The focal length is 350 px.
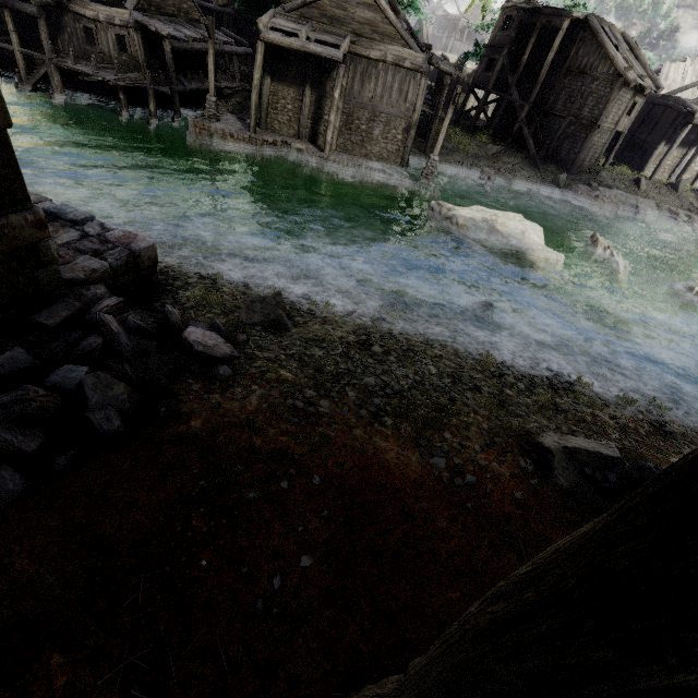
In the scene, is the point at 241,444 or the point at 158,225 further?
the point at 158,225

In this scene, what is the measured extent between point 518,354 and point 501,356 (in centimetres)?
62

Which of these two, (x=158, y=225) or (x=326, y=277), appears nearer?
(x=326, y=277)

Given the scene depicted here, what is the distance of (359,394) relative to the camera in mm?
5969

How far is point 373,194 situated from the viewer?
21.4m

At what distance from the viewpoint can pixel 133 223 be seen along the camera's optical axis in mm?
12102

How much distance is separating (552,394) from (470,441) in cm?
345

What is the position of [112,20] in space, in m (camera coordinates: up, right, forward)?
(20.54, -14.75, 21.80)

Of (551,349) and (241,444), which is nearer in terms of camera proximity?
(241,444)

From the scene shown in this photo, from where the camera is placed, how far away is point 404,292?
463 inches

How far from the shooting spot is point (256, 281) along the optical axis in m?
9.76

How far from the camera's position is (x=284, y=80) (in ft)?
70.8

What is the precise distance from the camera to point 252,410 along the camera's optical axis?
4941 millimetres

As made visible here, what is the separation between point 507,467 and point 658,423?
5249 millimetres

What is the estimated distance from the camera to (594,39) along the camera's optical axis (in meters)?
26.0

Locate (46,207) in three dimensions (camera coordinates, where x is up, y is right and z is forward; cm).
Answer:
(287, -615, 709)

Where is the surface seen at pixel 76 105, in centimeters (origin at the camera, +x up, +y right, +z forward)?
(1663, -1857, 2381)

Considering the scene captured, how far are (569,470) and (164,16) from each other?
34410 mm

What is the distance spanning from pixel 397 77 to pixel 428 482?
2463cm

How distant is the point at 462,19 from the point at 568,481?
3112 inches

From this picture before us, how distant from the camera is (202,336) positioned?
573 cm

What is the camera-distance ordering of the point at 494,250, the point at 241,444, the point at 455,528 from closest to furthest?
the point at 455,528
the point at 241,444
the point at 494,250

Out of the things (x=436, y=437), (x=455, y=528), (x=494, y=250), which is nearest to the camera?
(x=455, y=528)
